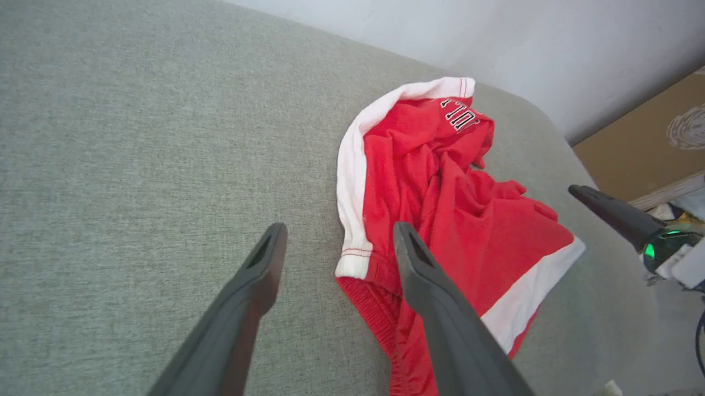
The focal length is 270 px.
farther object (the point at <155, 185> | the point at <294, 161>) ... The point at <294, 161>
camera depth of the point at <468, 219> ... 214 mm
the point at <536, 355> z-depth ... 241 mm
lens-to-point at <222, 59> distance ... 238 mm
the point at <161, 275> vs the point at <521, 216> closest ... The point at <161, 275>
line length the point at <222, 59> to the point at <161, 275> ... 189 mm
